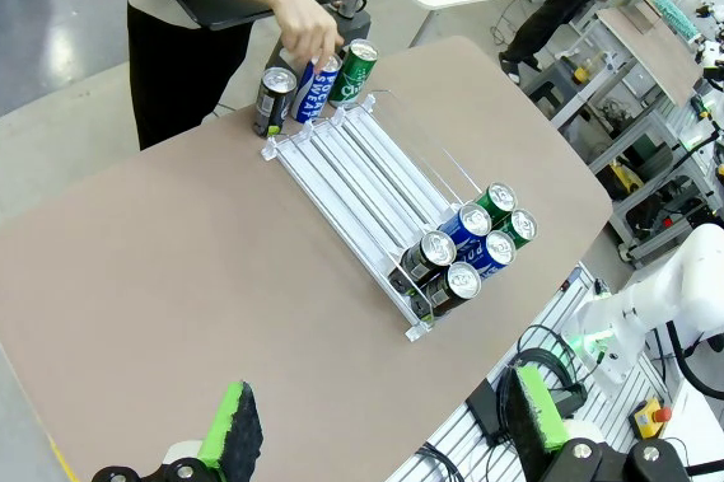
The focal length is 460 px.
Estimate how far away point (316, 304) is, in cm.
64.4
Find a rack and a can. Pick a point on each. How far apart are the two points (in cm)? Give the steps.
Rack: at (363, 163), depth: about 77.6 cm
Can: at (278, 85), depth: about 64.8 cm
Offset in the image plane: about 16.1 cm
Depth offset = 77.6 - 64.8 = 12.8 cm
Distance = sqrt(offset in the image plane^2 + depth offset^2) = sqrt(16.1^2 + 12.8^2) = 20.6 cm
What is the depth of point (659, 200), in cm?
233.0
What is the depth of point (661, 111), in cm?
185.1
